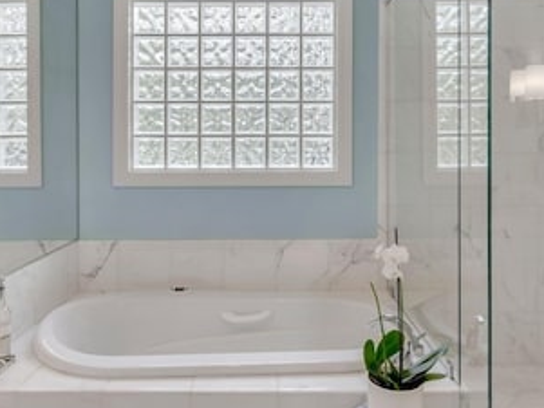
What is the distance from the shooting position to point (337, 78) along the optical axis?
2836 millimetres

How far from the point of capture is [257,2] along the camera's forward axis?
2852mm

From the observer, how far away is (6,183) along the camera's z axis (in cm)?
236

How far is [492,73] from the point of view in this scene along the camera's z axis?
5.42 ft

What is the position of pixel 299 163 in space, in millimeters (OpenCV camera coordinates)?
(154, -227, 2924)

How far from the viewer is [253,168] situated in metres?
2.92

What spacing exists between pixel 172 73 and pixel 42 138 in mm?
732

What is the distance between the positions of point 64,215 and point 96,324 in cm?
56

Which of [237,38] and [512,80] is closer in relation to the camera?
[512,80]

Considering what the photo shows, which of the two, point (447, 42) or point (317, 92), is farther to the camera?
point (317, 92)

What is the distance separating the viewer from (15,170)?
2418 mm

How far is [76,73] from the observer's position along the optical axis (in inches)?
113

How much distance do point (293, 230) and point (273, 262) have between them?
202 millimetres

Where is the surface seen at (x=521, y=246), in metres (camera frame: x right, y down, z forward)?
(0.95, 0.16, 2.01)

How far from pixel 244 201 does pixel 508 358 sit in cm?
153

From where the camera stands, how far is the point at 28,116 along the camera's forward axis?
8.17 ft

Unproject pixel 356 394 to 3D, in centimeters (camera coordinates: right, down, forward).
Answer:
(29, 62, 182)

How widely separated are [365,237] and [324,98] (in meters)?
0.78

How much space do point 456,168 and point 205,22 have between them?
1652 mm

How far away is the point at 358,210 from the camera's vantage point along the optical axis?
2.90 meters
